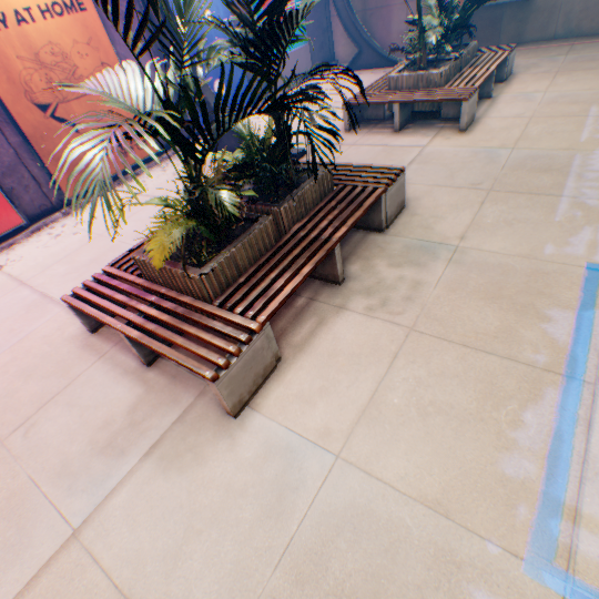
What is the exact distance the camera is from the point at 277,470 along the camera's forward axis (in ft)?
9.10

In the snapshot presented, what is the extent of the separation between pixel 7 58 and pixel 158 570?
8581 millimetres

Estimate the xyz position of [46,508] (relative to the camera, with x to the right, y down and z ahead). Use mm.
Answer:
(-2107, 1739, 2908)

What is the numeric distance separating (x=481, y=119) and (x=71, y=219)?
29.1ft

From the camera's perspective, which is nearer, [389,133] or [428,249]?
[428,249]

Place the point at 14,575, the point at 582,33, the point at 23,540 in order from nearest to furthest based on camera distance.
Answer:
the point at 14,575 → the point at 23,540 → the point at 582,33

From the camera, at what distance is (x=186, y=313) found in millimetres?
3473

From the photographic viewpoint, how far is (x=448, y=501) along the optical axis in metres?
2.40

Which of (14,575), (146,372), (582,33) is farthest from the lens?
(582,33)

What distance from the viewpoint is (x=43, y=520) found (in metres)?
2.83

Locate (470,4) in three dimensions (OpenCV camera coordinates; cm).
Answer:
(356, -612, 751)

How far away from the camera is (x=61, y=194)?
304 inches

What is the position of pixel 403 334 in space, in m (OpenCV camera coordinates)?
(1.04, 0.35, 3.55)

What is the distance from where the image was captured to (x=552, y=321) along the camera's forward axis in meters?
3.33

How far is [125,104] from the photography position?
10.3ft

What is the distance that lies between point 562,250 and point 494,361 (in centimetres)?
187

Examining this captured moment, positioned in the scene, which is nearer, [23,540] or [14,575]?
[14,575]

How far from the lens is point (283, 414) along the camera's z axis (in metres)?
3.14

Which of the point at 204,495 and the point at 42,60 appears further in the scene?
the point at 42,60

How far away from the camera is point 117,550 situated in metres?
2.56

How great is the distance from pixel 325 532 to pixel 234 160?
3916 millimetres

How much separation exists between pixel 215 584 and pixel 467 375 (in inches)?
97.2

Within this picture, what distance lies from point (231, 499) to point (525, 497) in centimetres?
205
